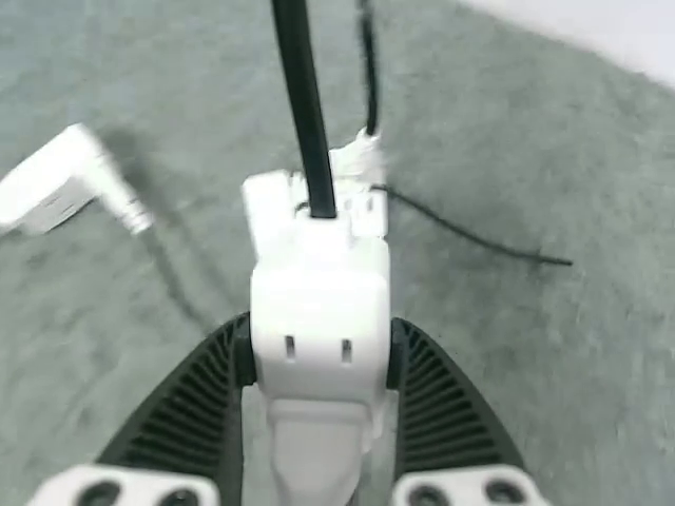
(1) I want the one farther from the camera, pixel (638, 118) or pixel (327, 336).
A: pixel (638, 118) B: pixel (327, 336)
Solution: A: pixel (638, 118)
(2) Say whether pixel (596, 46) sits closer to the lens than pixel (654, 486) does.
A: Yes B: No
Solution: B: No
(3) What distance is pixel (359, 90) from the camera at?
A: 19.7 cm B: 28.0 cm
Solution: B: 28.0 cm
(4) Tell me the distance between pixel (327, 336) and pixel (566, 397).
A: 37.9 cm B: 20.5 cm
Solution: B: 20.5 cm
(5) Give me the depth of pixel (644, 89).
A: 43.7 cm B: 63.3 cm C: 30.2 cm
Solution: C: 30.2 cm
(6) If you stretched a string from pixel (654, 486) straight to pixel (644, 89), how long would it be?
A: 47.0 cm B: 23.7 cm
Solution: B: 23.7 cm
